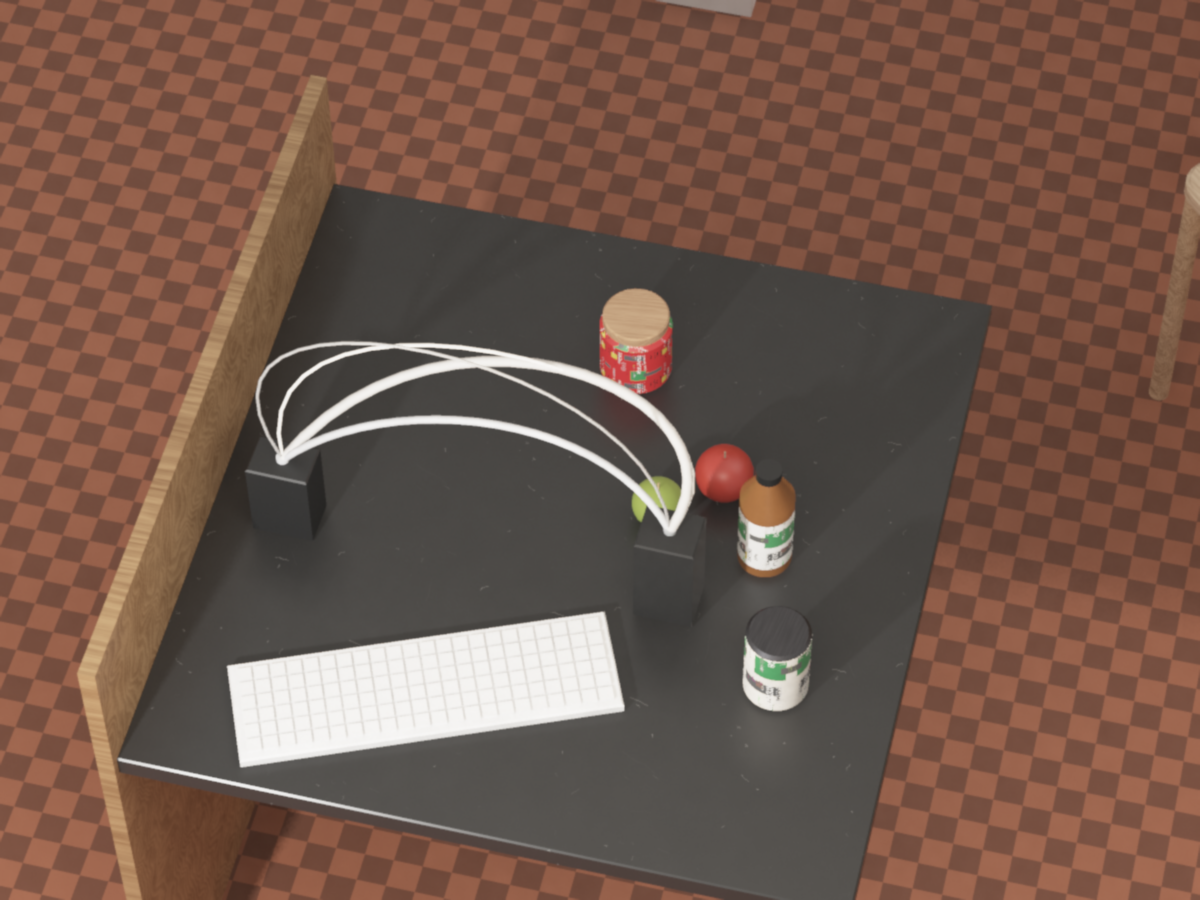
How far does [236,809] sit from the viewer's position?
476.3 cm

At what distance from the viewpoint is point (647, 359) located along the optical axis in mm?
4373

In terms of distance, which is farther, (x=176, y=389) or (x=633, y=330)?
(x=176, y=389)

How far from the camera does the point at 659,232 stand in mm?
5441

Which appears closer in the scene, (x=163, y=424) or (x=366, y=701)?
(x=366, y=701)

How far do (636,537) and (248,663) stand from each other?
0.465m

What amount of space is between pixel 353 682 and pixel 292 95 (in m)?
1.656

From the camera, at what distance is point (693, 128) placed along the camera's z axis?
5562mm

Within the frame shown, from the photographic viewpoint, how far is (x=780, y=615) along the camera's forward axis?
4.108m

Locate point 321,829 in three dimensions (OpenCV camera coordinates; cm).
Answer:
(-36.5, 49.8, 484.1)

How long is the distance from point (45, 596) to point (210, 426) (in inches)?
35.09

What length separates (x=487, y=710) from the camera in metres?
4.145

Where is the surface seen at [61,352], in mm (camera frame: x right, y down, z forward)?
(-775, -140, 5314)

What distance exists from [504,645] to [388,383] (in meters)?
0.327

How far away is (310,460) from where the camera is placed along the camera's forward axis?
4231 millimetres

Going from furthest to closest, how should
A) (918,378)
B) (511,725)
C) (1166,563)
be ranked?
(1166,563), (918,378), (511,725)

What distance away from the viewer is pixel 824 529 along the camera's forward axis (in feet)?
14.145

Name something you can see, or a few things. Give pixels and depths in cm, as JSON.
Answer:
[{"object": "keyboard", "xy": [424, 689], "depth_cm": 416.6}, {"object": "jar", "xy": [636, 340], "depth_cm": 434.7}]
